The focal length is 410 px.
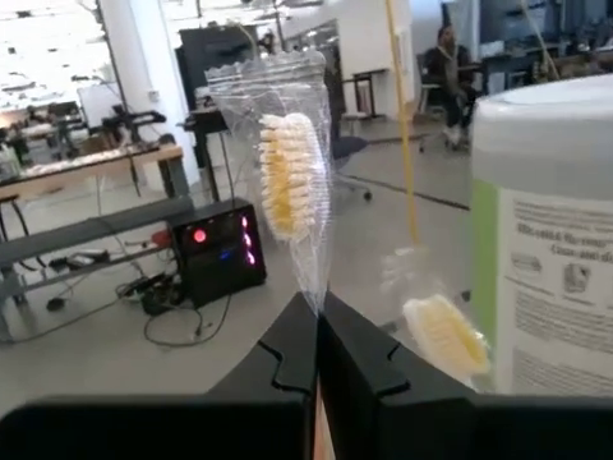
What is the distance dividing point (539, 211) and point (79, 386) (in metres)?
2.009

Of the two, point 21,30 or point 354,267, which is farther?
point 21,30

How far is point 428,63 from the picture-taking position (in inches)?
177.60

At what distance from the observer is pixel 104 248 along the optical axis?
8.329 feet

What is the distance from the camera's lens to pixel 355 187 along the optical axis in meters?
3.810

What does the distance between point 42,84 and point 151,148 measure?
9.095ft

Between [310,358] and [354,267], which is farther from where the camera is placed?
[354,267]

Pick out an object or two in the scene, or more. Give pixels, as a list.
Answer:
- wrapped toothbrush (290, 173)

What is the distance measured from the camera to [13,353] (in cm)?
204.2

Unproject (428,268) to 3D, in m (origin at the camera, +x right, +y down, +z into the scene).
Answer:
(0.653, 0.211, 2.286)

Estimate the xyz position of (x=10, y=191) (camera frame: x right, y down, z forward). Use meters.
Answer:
(-1.436, -0.190, 1.889)

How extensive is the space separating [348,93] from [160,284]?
4.159m

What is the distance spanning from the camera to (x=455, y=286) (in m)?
2.074

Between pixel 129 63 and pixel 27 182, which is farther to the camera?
pixel 129 63

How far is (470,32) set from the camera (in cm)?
418.6

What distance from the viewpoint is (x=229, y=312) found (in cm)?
213.7

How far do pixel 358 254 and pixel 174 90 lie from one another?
296.2 cm

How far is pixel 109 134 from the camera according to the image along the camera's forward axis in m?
2.827
